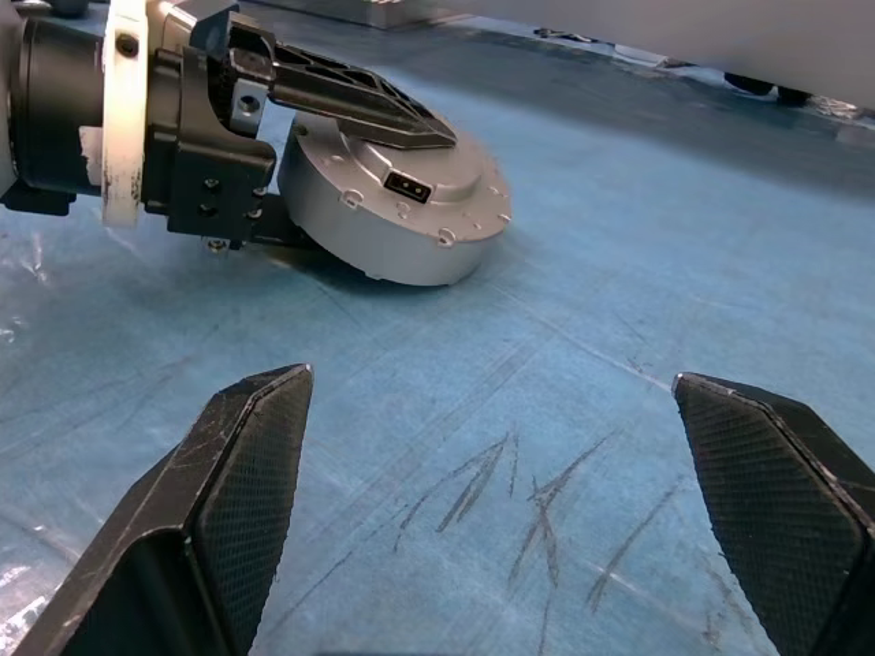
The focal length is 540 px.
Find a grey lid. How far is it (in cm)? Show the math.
Position in the image: (409, 185)
Opposite edges: (280, 190), (509, 216)
Span in pixels = √((509 - 280)² + (216 - 190)²) = 230 px
Actual span ≈ 8.9 cm
Distance from the camera = focal length × actual span / span in pixels = 540 × 8.9 / 230 = 20.9 cm
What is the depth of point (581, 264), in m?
0.245
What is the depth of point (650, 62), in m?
0.635
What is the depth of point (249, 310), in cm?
19.9
